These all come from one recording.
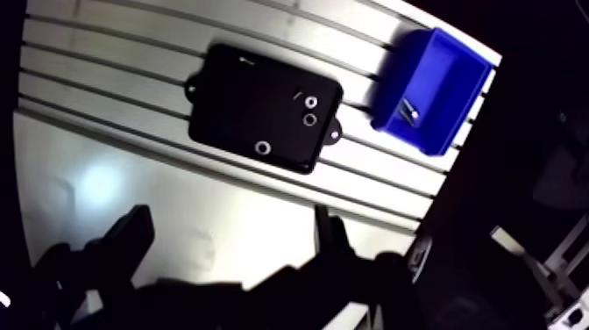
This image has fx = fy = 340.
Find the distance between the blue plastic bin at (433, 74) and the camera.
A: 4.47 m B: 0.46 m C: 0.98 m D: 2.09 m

B

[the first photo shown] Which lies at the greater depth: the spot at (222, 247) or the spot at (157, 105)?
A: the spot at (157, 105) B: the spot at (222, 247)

B

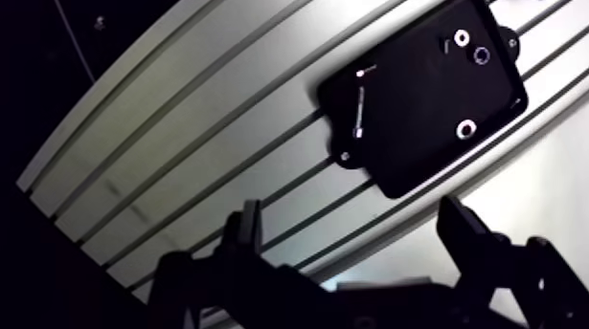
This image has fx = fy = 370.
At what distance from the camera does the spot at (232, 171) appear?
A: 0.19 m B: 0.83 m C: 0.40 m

C

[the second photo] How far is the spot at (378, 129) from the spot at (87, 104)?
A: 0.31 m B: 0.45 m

A

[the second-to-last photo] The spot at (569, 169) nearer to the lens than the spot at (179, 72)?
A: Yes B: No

B

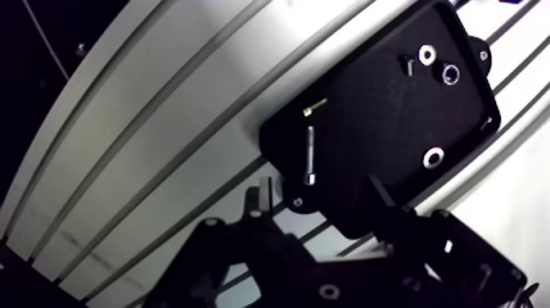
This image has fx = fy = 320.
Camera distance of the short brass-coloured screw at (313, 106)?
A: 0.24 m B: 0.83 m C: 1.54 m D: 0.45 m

A

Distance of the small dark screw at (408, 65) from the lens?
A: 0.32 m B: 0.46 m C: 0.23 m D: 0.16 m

C

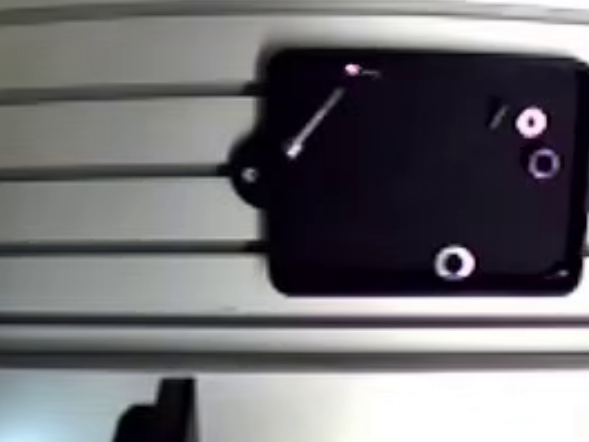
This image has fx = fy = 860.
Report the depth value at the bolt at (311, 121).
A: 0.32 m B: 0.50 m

B

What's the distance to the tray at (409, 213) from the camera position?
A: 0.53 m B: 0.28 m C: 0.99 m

A

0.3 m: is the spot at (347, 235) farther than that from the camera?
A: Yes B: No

A

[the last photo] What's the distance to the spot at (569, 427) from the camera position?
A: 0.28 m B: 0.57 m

B

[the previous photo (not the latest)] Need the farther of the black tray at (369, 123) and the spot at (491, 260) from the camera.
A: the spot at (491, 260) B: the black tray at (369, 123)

B

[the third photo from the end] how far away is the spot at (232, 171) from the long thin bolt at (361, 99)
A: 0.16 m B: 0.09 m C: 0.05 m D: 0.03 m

A

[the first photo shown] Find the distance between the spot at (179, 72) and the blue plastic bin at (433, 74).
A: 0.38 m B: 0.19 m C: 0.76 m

A

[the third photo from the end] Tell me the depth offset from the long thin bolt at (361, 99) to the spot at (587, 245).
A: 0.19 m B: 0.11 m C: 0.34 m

B

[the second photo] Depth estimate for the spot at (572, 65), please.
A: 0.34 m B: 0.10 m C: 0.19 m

A

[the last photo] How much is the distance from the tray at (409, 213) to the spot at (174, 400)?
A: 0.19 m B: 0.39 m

B

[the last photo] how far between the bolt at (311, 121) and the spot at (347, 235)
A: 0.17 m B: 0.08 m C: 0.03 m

B

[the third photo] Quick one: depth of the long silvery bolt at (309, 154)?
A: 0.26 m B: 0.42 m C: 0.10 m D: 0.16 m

A

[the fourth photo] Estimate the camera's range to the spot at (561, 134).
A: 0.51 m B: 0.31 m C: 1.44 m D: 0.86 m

A

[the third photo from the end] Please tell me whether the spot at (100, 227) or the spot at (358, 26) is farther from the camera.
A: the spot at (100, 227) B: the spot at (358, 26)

A

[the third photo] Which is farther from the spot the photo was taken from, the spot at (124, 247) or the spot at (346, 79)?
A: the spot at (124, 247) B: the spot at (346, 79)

A

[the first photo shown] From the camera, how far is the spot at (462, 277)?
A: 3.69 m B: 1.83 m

B

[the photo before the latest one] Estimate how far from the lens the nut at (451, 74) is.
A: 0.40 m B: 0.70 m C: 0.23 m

C

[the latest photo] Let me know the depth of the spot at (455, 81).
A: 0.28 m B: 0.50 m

B

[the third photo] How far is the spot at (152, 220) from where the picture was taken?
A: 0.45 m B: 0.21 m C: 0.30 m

C

